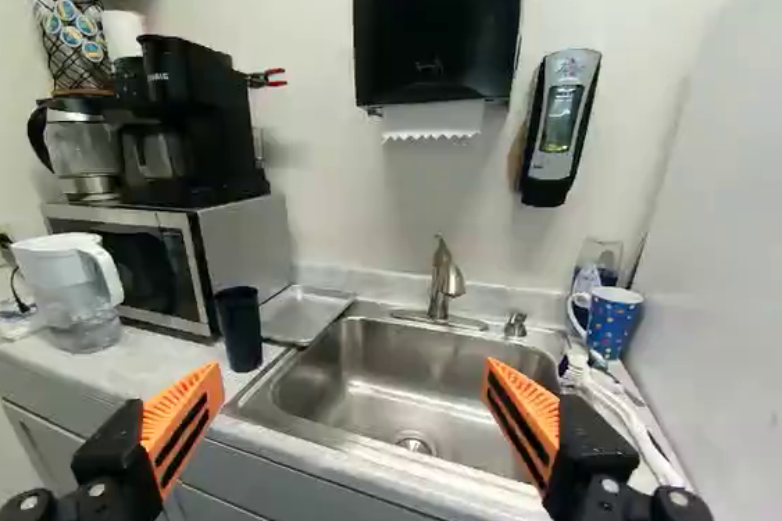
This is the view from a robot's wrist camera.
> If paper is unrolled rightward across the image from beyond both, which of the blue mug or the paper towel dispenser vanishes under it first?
the paper towel dispenser
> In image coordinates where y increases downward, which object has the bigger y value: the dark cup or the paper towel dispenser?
the dark cup
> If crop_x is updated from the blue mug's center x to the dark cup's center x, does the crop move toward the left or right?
left
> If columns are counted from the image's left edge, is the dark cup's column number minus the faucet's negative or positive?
negative
